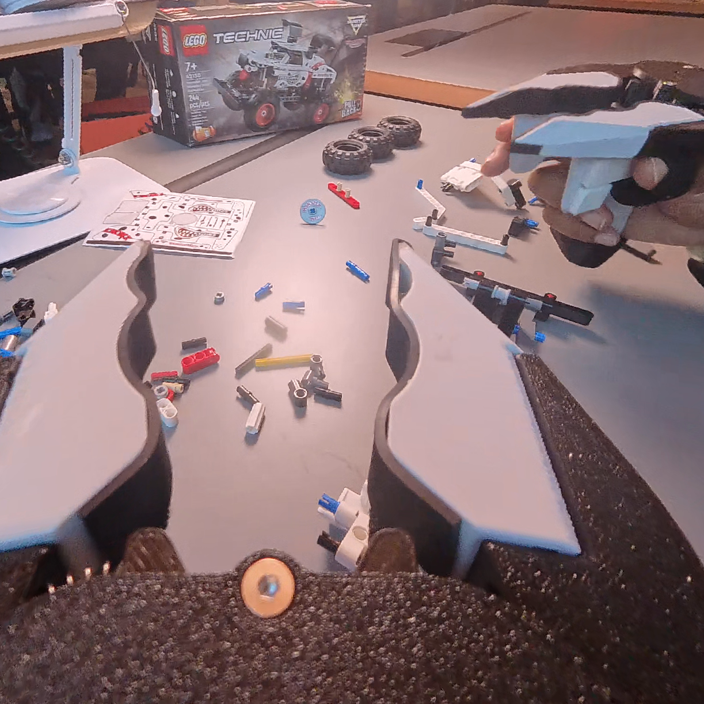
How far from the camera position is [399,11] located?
353.8 centimetres

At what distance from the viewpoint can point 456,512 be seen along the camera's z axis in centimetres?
7.1

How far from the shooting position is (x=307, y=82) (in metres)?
0.563

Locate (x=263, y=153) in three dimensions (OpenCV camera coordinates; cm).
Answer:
(-11.4, -25.0, 53.5)

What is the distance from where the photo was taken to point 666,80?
10.96 inches

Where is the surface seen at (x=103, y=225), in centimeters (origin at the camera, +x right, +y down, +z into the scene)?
(-22.5, -11.5, 37.4)

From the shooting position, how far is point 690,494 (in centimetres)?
26.0

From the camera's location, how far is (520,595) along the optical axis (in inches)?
2.50

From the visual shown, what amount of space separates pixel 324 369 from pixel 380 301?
0.083 metres

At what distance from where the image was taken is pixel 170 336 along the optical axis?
29.4 cm

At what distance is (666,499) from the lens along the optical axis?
0.842 feet

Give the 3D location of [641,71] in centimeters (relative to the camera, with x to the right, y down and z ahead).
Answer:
(16.9, -17.2, 28.9)

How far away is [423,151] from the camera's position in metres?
0.569
